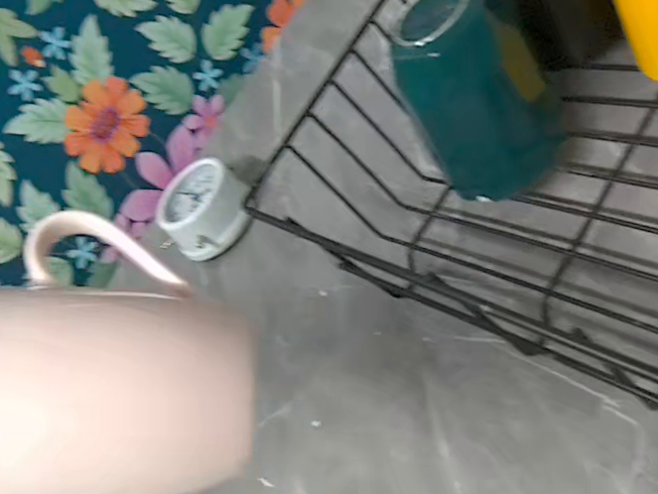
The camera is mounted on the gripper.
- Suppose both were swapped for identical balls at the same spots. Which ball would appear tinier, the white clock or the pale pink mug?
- the white clock
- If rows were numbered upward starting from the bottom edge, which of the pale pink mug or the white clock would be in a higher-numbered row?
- the white clock
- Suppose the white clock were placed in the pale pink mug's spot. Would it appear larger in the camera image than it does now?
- yes
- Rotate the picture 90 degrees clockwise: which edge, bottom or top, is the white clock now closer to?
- top
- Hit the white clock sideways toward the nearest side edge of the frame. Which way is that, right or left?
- left
